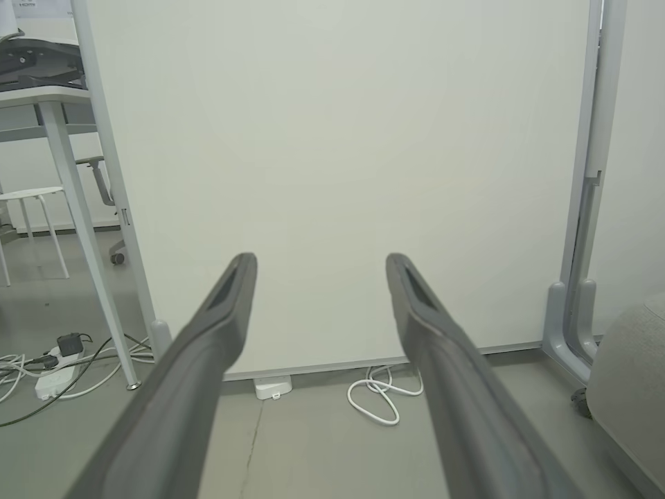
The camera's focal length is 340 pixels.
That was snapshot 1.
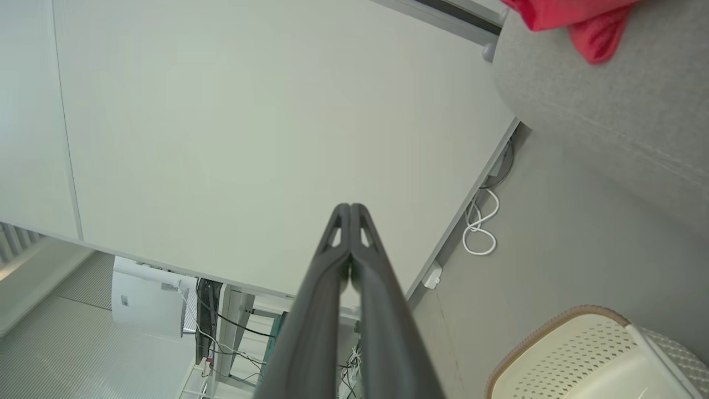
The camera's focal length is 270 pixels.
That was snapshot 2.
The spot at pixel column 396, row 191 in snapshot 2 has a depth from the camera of 81.4 centimetres.
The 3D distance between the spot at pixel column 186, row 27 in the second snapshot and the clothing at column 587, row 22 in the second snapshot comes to 73.6 centimetres.
